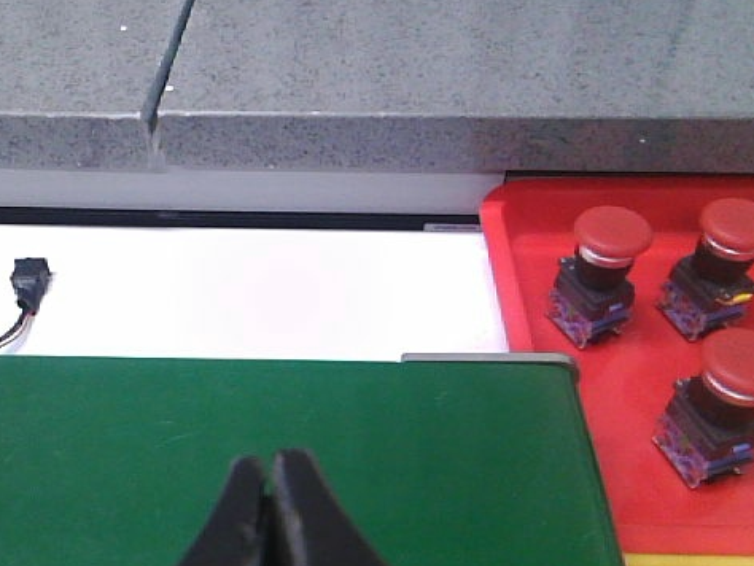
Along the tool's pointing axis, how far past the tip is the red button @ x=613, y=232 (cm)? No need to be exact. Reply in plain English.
Along the gripper's pointing direction, the red button @ x=613, y=232 lies ahead of the fingertips by 29 centimetres.
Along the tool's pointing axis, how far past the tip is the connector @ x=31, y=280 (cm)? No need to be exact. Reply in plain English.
Along the gripper's pointing direction, the connector @ x=31, y=280 lies ahead of the fingertips by 36 centimetres.
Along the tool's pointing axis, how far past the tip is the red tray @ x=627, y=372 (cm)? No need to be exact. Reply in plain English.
Along the gripper's pointing direction, the red tray @ x=627, y=372 lies ahead of the fingertips by 29 centimetres.
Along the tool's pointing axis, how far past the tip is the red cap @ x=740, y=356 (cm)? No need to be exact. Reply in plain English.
Along the gripper's pointing direction, the red cap @ x=740, y=356 lies ahead of the fingertips by 22 centimetres.
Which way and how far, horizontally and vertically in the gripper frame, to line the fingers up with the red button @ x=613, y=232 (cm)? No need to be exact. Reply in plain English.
In the gripper's own frame, pointing the fingers straight at the red button @ x=613, y=232 calls for a shift of 17 centimetres right and 4 centimetres down.
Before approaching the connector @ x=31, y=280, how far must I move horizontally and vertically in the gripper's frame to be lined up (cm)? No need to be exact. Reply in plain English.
In the end effector's frame, pointing the fingers straight at the connector @ x=31, y=280 calls for a shift of 15 centimetres left and 9 centimetres down.
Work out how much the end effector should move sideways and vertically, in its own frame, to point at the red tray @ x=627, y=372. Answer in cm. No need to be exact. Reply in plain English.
In the gripper frame, pointing the fingers straight at the red tray @ x=627, y=372 calls for a shift of 19 centimetres right and 12 centimetres down.
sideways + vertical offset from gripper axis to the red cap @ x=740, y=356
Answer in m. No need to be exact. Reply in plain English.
To line the gripper up with the red cap @ x=740, y=356 in its own frame, it should move 0.20 metres right and 0.07 metres down.
